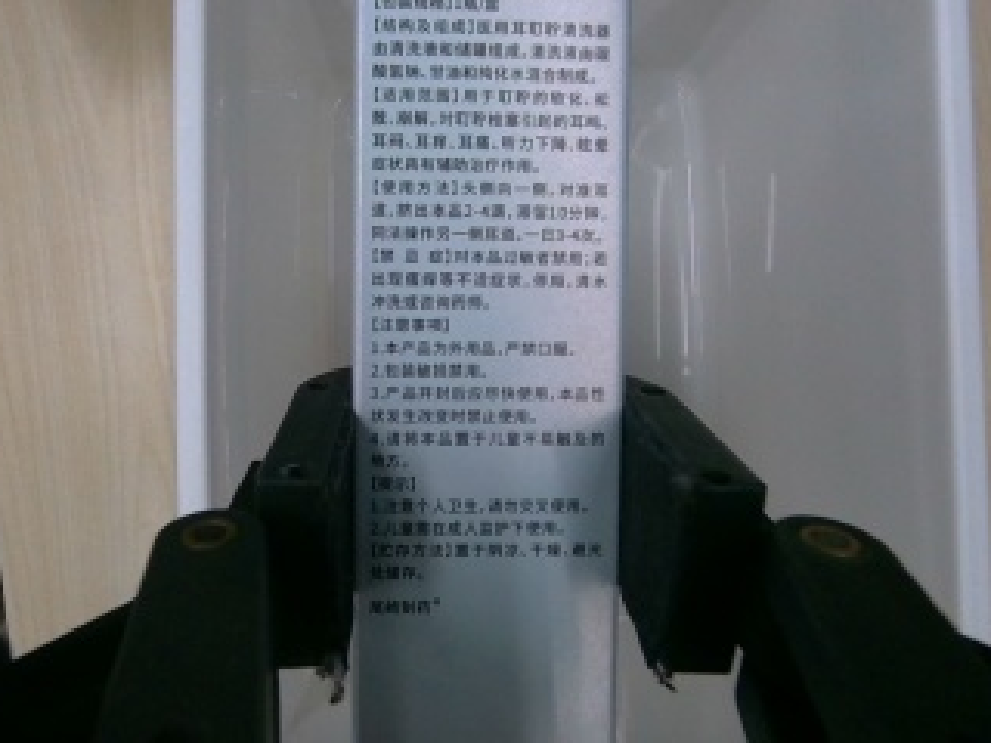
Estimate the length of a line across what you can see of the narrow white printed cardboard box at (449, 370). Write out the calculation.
Physical size ≈ 3.6 cm
Edge pixels: (355, 369), (621, 373)
Size in the image = √((621 - 355)² + (373 - 369)²) = 266 px
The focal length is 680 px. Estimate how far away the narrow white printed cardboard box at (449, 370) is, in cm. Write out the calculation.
Distance from the camera = focal length · physical size / size in the image = 680 · 3.6 / 266 = 9.2 cm
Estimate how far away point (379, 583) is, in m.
0.089
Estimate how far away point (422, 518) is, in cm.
9.0
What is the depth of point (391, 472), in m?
0.090
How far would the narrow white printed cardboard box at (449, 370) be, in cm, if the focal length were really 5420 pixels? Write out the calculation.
Distance from the camera = focal length · physical size / size in the image = 5420 · 3.6 / 266 = 73.4 cm
